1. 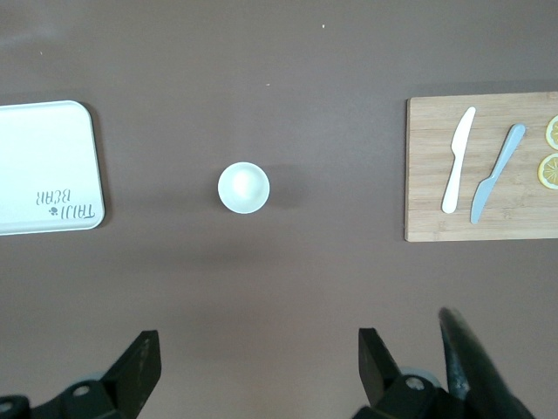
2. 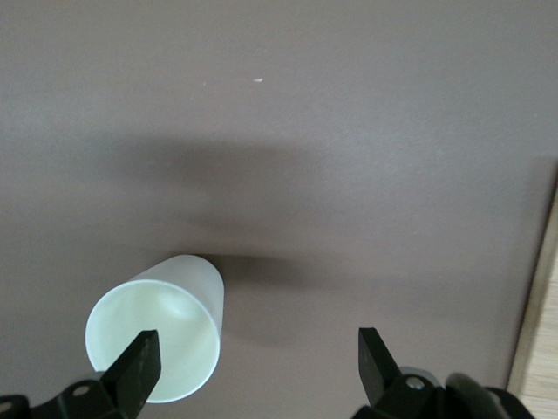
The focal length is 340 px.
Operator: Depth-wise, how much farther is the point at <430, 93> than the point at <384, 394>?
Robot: 0.139 m.
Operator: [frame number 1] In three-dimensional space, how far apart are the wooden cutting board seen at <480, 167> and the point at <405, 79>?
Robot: 0.188 m.
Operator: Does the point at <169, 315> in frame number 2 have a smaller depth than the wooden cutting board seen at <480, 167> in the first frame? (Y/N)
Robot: Y.
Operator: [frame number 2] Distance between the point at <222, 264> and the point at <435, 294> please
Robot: 0.166 m.
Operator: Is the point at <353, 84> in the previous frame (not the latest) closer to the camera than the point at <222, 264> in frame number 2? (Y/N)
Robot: N.
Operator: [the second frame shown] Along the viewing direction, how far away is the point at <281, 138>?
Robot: 0.245 m.
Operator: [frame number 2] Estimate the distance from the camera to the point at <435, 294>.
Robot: 0.260 m.
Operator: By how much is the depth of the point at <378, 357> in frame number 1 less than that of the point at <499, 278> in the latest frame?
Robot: 0.135 m.
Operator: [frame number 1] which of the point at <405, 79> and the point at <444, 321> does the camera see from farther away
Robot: The point at <405, 79>.
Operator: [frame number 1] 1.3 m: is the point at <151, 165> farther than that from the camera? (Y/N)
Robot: N.
